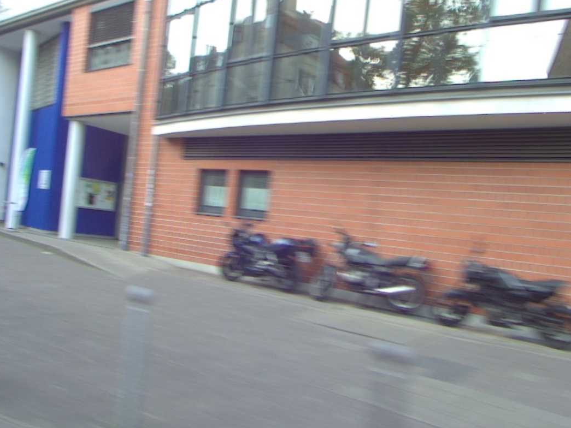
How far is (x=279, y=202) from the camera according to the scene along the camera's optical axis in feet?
36.8

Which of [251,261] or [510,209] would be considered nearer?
[510,209]

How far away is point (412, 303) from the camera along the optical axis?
30.3 ft

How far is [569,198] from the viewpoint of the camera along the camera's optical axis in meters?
7.99

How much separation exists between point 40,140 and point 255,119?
11385 millimetres

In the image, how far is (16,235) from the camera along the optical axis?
52.8 ft

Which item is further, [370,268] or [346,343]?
[370,268]

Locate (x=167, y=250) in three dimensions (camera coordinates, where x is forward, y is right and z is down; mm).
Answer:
(13238, -2936, 870)

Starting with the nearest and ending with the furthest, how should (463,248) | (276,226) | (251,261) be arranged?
(463,248) < (251,261) < (276,226)

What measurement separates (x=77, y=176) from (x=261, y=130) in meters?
8.33

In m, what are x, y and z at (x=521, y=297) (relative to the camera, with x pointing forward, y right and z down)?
(7.35, 3.18, 1.09)

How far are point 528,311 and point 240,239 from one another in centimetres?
550

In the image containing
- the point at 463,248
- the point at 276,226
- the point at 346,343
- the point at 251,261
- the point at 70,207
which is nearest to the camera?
the point at 346,343

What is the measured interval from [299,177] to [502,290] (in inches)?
188

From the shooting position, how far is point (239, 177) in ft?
39.9

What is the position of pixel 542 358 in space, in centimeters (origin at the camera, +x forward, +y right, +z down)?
(659, 312, 170)

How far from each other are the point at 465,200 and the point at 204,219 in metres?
6.05

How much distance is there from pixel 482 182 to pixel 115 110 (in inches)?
408

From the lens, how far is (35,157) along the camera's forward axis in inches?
749

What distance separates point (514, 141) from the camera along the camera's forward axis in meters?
8.56

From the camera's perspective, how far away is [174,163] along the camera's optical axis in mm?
13371

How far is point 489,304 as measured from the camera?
7.67 m

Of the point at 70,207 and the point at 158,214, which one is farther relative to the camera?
the point at 70,207
